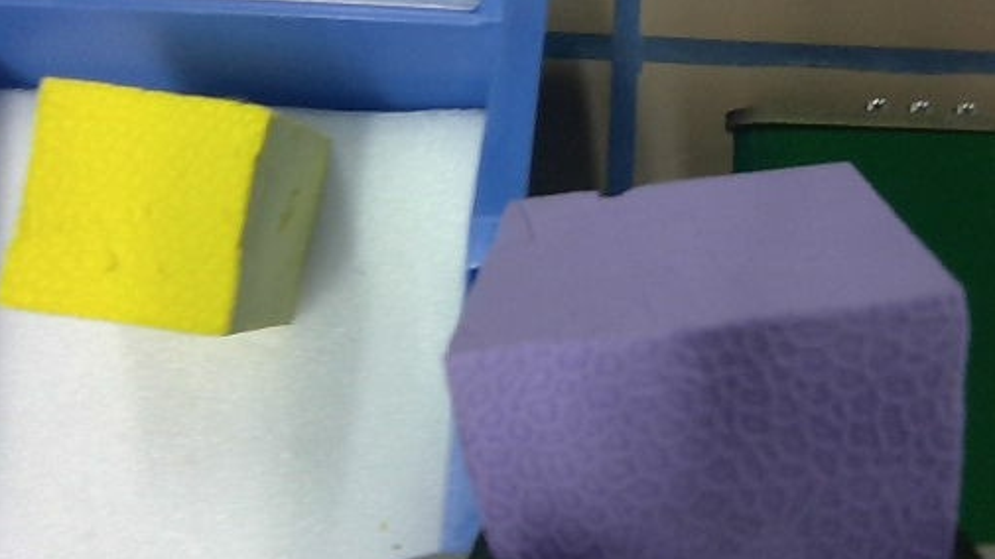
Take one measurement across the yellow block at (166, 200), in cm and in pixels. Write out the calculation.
True size ≈ 5.9 cm
Edges: (150, 324), (181, 94)
Apparent size = √((181 - 150)² + (324 - 94)²) = 232 px
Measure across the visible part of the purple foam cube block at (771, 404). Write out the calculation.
True size ≈ 6.1 cm
Edges: (454, 404), (962, 404)
Apparent size = 962 - 454 = 508 px
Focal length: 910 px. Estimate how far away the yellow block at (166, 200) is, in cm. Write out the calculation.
Distance from the camera = focal length × true size / apparent size = 910 × 5.9 / 232 = 23.1 cm
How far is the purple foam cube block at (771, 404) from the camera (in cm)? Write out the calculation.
Distance from the camera = focal length × true size / apparent size = 910 × 6.1 / 508 = 10.9 cm
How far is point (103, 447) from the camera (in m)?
0.280
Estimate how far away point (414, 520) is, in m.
0.284
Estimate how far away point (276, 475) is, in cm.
28.2
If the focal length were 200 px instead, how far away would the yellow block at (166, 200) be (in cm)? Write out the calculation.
Distance from the camera = focal length × true size / apparent size = 200 × 5.9 / 232 = 5.1 cm
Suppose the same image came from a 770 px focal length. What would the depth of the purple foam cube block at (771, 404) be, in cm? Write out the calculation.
Distance from the camera = focal length × true size / apparent size = 770 × 6.1 / 508 = 9.2 cm
